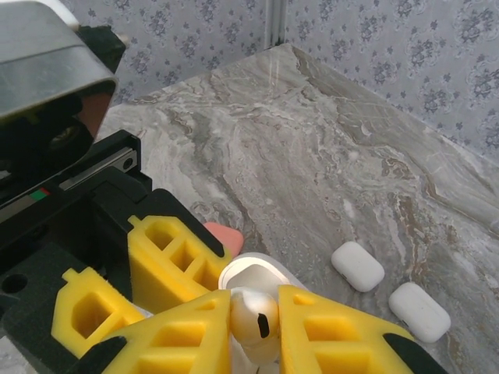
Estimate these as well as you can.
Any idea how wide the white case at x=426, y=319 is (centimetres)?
About 4cm across.
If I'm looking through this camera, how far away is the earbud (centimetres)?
Approximately 8cm.
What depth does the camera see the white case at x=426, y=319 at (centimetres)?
Depth: 32cm.
